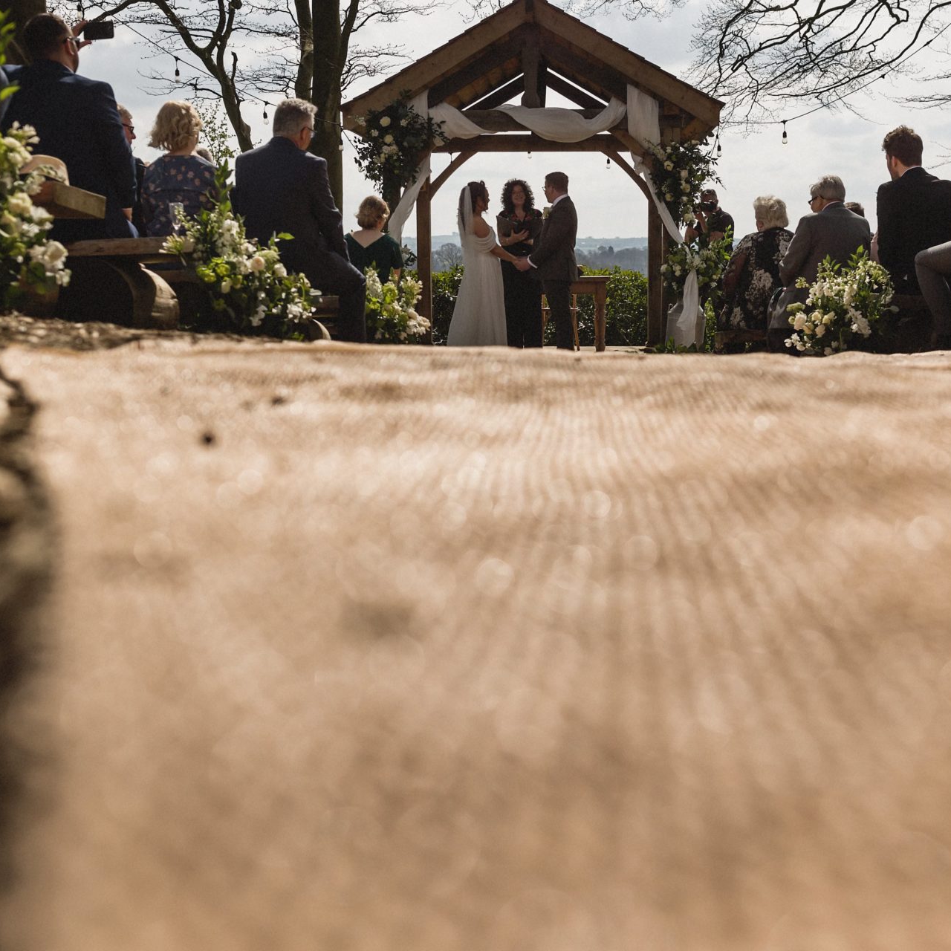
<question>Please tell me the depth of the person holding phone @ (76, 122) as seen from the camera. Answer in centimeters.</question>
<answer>It's 482.6cm away.</answer>
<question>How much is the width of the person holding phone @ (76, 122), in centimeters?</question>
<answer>Around 43.1cm, I'd say.</answer>
